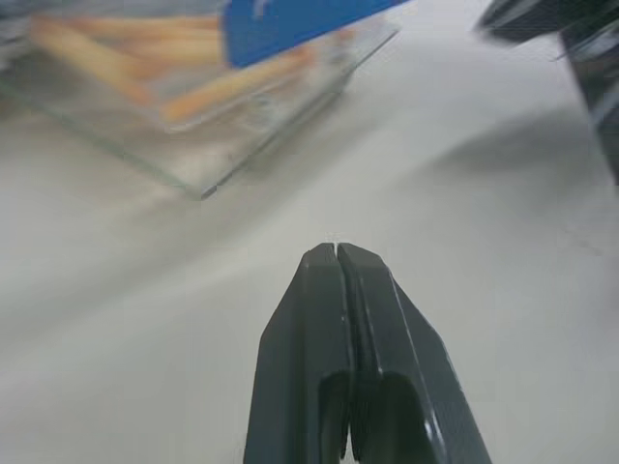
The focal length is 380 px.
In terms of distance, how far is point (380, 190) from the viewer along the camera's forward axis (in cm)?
19.5

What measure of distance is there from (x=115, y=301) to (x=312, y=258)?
0.297 ft

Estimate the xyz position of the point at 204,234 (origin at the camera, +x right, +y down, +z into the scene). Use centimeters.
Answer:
(-4.4, 0.0, 15.9)

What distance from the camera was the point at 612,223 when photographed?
20.5 centimetres

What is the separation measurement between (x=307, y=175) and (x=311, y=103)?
0.202 ft

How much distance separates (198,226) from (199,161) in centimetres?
3.8

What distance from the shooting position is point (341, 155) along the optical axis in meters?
0.206

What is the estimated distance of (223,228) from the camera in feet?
0.533

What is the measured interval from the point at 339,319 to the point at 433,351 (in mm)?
16

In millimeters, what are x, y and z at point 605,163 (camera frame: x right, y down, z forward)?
(191, -45, 243)

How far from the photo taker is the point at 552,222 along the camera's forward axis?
0.650 feet

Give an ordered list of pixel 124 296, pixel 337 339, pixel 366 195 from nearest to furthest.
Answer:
1. pixel 337 339
2. pixel 124 296
3. pixel 366 195

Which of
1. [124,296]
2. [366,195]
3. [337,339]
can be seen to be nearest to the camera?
[337,339]

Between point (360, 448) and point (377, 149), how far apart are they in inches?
6.99

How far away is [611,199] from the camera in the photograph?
0.219 meters

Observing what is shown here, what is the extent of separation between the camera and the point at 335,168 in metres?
0.199

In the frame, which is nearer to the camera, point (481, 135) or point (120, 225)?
point (120, 225)

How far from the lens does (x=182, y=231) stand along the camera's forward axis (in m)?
0.158

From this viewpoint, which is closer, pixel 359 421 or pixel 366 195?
pixel 359 421

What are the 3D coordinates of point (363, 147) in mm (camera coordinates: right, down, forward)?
(30, -48, 214)

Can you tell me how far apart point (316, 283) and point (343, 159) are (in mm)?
143

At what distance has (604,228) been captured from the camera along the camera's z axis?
20.1cm
